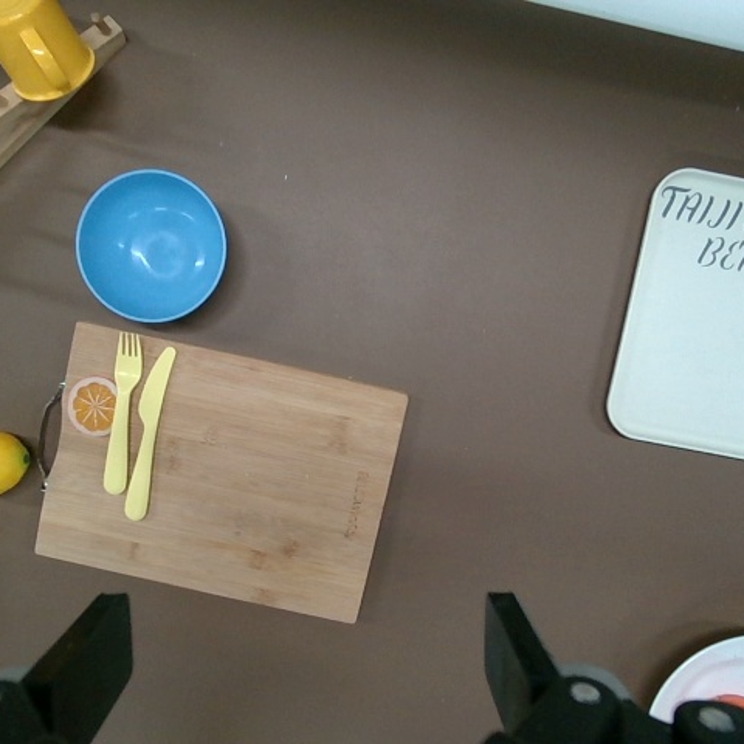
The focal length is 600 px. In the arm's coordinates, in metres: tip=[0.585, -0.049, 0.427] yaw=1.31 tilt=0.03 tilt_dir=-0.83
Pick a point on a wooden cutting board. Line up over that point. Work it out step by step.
Wooden cutting board: pixel (275, 461)
Where the gripper would land: (343, 394)
Gap right in the image ≈ -0.069 m
Gap up in the image ≈ -0.064 m
Image right, in the arm's axes = (cos(yaw), sin(yaw)) = (cos(1.31), sin(1.31)) = (0.258, 0.966)
Image up, in the arm's axes = (-sin(yaw), cos(yaw)) = (-0.966, 0.258)
Move = gap right · image right + gap up · image up = -0.069 · (0.258, 0.966) + (-0.064) · (-0.966, 0.258) = (0.044, -0.083) m
Target = tip + move = (0.585, -0.049) + (0.044, -0.083) = (0.629, -0.132) m
Distance to move = √(0.044² + (-0.083)²) = 0.094 m
Already lined up (within 0.02 m)? 0.094 ≥ 0.02, so no
